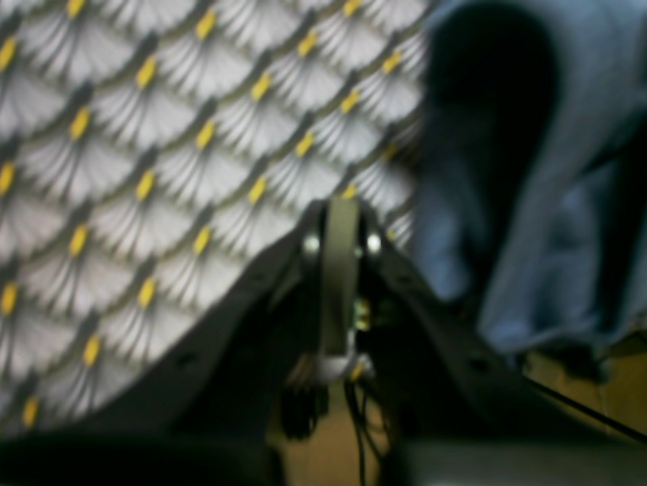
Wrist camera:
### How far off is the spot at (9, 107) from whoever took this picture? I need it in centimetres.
12

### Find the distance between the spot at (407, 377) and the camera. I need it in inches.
3

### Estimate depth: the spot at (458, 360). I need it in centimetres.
6

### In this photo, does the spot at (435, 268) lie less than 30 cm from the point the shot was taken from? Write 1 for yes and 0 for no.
1

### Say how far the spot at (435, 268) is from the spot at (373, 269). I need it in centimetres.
8

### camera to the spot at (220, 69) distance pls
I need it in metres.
0.13

